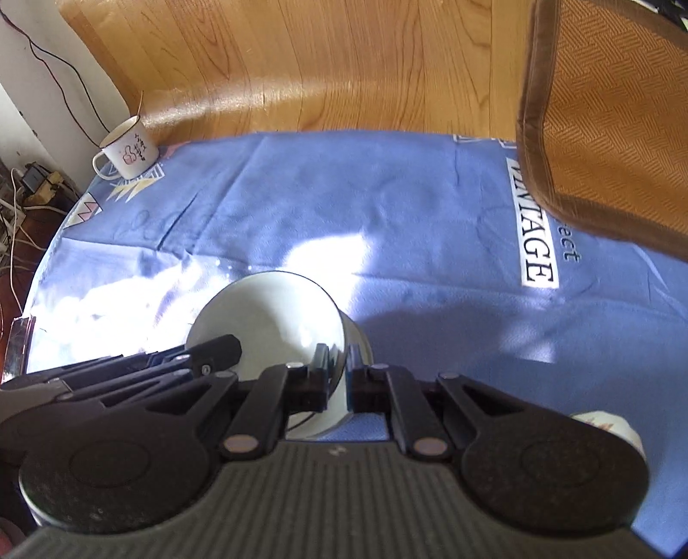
**i need the depth for the bowl located at [267, 318]**
Roughly 0.171 m.

**The point at [378, 170] is how far from the camera?**
Roughly 0.334 m.

**For this image, determine the depth of the point at [355, 92].**
Roughly 0.396 m.

**What's the depth of the point at [310, 220] in this frame?**
Roughly 0.311 m.

**Check: the point at [287, 202] nearer than 0.2 m to camera? True or false?**
False.

